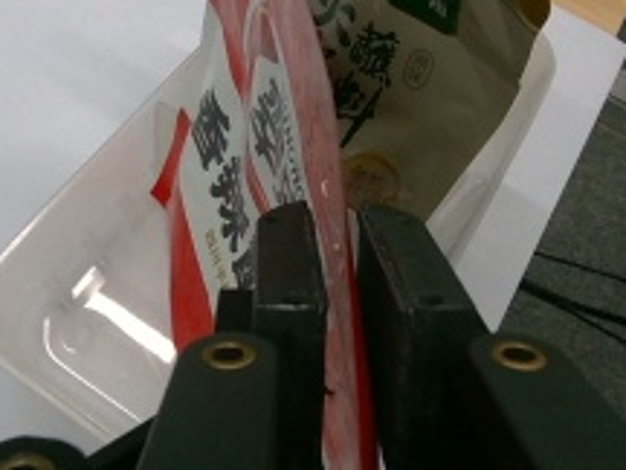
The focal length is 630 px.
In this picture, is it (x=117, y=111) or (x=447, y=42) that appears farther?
(x=117, y=111)

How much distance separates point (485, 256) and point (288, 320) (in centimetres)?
26.6

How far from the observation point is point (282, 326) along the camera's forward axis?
0.075m

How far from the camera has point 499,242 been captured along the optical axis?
0.331 metres

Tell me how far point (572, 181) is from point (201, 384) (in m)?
1.200

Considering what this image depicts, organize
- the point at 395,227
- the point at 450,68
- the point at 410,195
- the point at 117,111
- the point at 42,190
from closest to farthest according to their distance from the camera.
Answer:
the point at 395,227
the point at 450,68
the point at 410,195
the point at 42,190
the point at 117,111

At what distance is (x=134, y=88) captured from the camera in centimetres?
33.7

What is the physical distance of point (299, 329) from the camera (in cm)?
7.5

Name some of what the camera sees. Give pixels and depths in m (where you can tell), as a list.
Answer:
- tan pouch [421, 71]: 0.219 m
- clear plastic tray [79, 303]

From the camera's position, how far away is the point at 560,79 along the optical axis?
0.389 metres

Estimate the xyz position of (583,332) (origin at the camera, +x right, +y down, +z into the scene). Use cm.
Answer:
(43.5, 15.6, 104.0)

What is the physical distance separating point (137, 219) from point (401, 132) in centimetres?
13.8

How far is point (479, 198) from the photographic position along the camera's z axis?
1.081 feet

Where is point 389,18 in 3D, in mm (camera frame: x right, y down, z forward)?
(26, -74, 214)

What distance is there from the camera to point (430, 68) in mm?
216

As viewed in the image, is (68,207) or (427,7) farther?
(68,207)

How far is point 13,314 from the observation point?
0.821 ft
